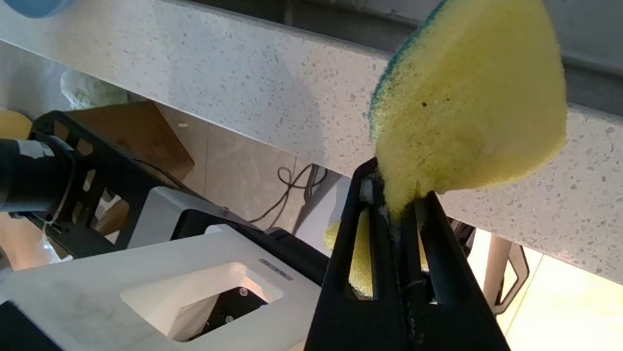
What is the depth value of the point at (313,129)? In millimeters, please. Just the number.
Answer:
355
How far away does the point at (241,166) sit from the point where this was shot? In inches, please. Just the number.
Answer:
61.6
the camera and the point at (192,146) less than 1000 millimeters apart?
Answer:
Nope.
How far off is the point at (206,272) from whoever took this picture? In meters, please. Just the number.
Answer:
0.372
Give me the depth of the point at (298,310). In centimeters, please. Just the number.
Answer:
36.8
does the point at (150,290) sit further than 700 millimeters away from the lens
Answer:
Nope.
